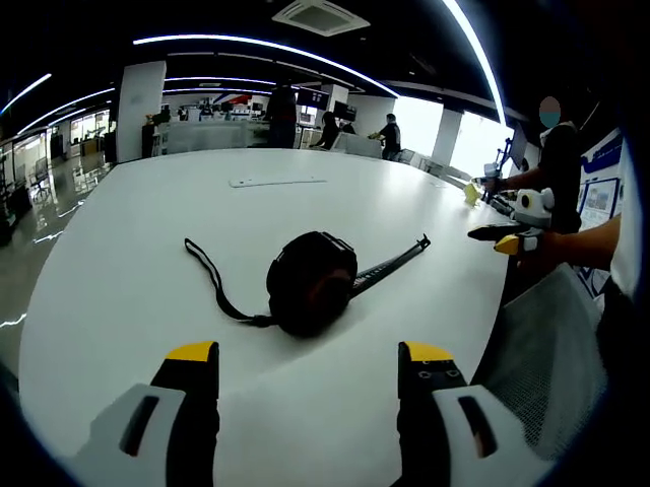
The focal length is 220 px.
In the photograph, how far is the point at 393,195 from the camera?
680mm

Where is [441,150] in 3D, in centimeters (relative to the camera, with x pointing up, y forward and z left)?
(260.3, 457.8, -327.9)

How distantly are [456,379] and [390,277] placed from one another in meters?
0.23

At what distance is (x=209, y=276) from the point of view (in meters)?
0.23

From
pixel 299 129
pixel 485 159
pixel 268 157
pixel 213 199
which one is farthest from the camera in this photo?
pixel 485 159

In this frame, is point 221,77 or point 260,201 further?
point 221,77

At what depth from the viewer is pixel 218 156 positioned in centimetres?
76.8

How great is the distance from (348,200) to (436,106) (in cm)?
625.9

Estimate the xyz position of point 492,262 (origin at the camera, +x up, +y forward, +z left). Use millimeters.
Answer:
(-36, 415, -447)

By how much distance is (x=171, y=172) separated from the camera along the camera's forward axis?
20.80 inches

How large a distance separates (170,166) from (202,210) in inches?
17.81

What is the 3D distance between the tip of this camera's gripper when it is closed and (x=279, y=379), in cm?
6.9

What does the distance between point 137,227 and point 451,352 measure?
496mm

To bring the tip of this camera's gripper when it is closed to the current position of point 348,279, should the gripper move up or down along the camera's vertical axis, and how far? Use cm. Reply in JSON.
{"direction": "up", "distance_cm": 2.9}

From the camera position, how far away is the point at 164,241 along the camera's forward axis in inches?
10.16

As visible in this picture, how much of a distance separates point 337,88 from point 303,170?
6819 millimetres

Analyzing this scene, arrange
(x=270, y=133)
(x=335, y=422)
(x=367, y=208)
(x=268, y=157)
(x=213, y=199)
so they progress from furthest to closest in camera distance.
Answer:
(x=270, y=133) → (x=268, y=157) → (x=367, y=208) → (x=213, y=199) → (x=335, y=422)

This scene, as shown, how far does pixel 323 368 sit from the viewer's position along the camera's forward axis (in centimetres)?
16.5

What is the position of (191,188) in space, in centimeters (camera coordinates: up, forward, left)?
(14.7, 44.3, 31.0)

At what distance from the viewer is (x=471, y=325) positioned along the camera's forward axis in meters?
0.23

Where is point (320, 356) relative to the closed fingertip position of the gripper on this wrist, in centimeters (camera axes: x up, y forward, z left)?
(-3.9, 5.9, 0.2)

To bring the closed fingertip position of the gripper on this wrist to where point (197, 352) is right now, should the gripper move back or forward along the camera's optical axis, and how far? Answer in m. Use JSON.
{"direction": "back", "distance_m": 0.031}

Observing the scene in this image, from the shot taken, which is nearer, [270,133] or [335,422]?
[335,422]

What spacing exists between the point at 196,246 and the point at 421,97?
22.414 ft

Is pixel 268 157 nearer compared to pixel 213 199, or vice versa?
pixel 213 199

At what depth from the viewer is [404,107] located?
5.01 m

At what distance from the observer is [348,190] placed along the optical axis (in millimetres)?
608
